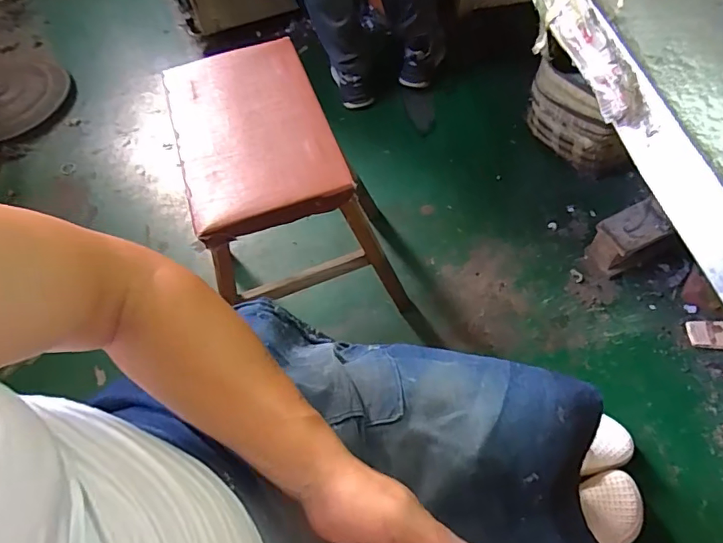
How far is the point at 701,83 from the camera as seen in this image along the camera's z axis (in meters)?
0.455

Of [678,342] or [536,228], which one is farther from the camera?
[536,228]

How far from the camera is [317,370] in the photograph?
49.3 cm

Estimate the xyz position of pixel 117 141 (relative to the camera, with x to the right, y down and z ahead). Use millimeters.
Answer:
(-748, -406, 1548)

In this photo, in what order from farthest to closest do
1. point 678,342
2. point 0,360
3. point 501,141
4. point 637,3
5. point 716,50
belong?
point 501,141, point 678,342, point 637,3, point 716,50, point 0,360

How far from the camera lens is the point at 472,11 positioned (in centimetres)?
166.2

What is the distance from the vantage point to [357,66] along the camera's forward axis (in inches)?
55.81

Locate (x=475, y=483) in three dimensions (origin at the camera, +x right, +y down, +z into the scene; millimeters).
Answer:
(109, 201, 463)

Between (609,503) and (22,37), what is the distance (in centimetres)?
249.3

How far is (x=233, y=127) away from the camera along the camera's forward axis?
29.78 inches

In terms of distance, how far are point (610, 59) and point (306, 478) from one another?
1.670 feet

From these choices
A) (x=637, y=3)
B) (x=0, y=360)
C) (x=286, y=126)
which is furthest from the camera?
(x=286, y=126)

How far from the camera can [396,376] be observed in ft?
1.616

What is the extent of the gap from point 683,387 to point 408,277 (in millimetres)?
636

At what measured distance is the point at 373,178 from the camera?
1.347m

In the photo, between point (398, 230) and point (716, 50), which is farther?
point (398, 230)

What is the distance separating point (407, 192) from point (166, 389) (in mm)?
995

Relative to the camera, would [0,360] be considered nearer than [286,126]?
Yes

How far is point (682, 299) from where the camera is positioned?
1059mm

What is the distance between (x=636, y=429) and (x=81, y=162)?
1.677 m

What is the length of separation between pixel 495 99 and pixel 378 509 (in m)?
1.318

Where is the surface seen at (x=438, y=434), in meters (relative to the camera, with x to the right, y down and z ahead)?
(0.073, 0.153, 0.458)

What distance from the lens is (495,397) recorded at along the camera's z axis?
480mm
